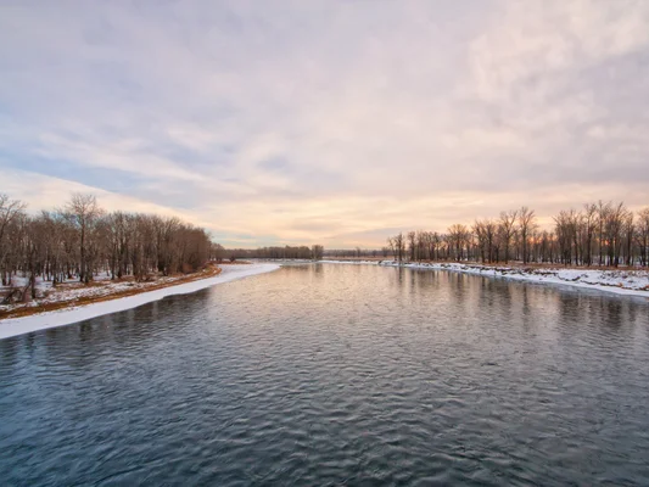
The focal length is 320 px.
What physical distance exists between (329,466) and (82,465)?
5.76 m

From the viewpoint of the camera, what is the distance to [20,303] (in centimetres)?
2929

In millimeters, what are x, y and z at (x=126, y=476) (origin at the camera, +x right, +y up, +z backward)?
(-4348, -5143, -7093)

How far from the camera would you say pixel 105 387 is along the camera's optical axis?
39.4 feet

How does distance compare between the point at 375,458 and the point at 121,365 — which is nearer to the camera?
the point at 375,458

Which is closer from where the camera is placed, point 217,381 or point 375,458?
point 375,458

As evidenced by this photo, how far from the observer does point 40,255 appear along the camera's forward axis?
4755 centimetres

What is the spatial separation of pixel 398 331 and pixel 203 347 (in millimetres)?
11225

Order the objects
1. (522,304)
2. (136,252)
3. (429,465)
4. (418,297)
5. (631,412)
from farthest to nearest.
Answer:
(136,252) → (418,297) → (522,304) → (631,412) → (429,465)

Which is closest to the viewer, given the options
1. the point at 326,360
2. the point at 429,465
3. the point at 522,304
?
the point at 429,465

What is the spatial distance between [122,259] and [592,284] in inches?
3175

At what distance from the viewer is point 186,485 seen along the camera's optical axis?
266 inches

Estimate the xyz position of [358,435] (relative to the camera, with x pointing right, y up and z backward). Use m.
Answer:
(0.93, -5.14, -8.42)

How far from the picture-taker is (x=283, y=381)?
12066 mm

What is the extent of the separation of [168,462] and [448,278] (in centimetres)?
6039

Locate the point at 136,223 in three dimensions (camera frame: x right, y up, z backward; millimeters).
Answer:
(-38362, 3991, -66295)

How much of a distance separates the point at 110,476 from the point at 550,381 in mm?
13936

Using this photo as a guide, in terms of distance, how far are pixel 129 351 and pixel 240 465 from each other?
40.4 feet

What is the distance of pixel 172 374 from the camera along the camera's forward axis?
1314cm

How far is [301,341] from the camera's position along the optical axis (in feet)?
57.3

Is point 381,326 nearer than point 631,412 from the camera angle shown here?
No

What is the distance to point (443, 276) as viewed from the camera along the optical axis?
211 ft

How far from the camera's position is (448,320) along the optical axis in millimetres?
22517
